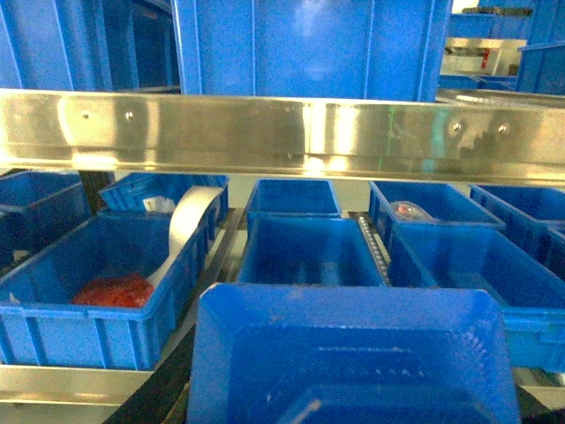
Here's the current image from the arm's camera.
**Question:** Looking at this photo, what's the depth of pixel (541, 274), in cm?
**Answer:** About 88.1 cm

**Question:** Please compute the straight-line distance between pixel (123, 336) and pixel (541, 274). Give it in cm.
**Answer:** About 96.9 cm

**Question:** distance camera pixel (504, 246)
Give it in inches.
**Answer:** About 40.9 in

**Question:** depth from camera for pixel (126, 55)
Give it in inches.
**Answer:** About 21.0 in

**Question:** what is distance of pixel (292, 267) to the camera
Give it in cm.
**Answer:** About 115.1 cm

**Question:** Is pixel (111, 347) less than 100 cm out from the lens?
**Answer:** Yes

